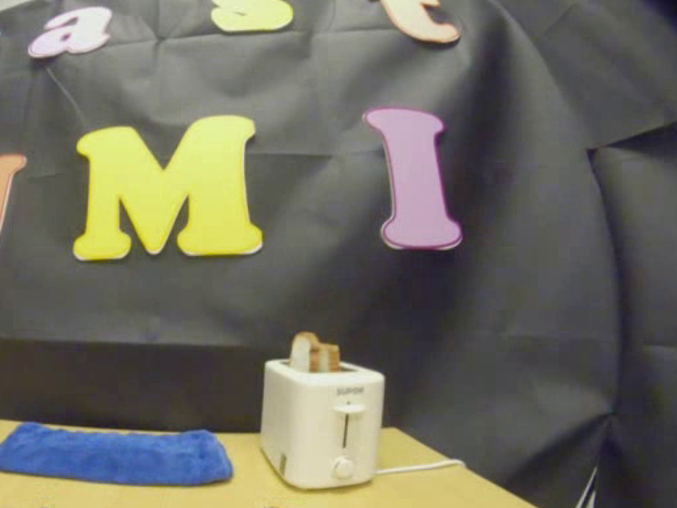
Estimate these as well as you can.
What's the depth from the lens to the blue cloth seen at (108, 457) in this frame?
Approximately 0.427 meters.
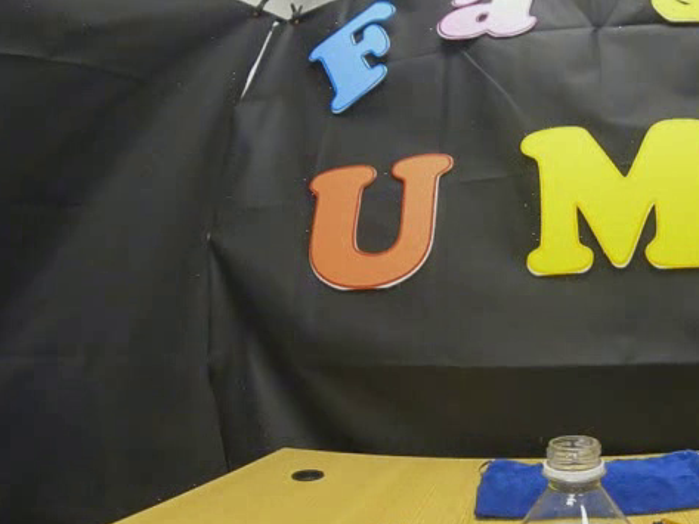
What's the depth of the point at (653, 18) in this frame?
Approximately 0.701 meters.
